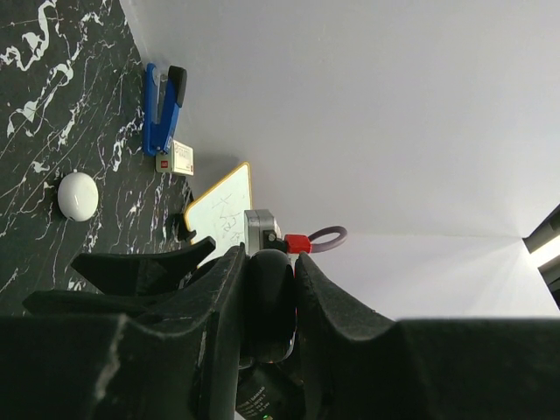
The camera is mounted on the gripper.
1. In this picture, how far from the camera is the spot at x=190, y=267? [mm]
316 mm
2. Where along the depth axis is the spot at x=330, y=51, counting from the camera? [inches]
21.7 in
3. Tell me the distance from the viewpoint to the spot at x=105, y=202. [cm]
42.1 cm
